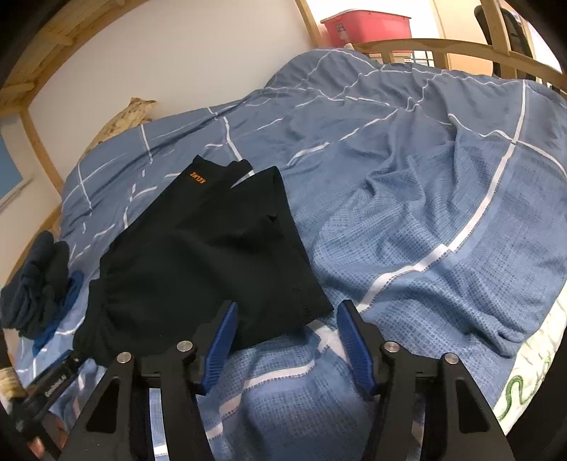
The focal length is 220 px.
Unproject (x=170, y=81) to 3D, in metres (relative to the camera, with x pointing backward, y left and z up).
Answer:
(-0.827, 0.637, 0.906)

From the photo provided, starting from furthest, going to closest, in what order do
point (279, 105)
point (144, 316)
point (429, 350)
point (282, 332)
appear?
1. point (279, 105)
2. point (144, 316)
3. point (282, 332)
4. point (429, 350)

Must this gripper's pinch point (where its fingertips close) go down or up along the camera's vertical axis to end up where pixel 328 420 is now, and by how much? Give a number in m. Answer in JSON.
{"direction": "down", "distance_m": 0.044}

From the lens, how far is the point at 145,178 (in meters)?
0.503

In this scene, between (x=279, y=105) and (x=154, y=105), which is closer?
(x=279, y=105)

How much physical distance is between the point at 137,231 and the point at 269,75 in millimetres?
1181

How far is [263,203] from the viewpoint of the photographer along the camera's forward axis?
24.2cm

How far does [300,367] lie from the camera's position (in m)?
0.119

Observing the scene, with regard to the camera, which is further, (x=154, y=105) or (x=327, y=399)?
(x=154, y=105)

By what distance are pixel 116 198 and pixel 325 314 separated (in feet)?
2.424

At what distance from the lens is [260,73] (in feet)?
3.189

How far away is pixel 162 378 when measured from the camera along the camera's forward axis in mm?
54

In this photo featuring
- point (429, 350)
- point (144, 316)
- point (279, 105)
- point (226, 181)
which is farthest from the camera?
point (279, 105)

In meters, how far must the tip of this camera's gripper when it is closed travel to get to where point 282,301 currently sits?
0.006

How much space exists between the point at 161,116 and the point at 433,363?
138.6 centimetres

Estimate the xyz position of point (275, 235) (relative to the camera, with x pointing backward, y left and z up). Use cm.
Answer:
(-18.3, 0.9, 0.8)

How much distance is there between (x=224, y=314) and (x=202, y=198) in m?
0.257

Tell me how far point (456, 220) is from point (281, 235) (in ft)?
0.471

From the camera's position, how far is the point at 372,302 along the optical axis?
110mm

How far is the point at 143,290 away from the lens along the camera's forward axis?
206mm

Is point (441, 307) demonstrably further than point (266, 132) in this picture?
No

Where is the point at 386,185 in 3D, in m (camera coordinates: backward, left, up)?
(-0.175, -0.089, 0.053)

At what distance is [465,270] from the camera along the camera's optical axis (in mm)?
96

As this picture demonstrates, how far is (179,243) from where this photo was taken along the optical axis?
23.7 cm

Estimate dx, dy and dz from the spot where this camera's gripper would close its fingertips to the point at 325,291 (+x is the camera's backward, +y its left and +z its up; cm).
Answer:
(-0.2, -2.3, 0.8)

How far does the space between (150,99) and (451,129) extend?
134.3 cm

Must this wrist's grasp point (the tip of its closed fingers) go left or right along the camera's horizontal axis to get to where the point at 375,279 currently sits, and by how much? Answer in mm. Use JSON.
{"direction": "right", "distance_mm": 47}
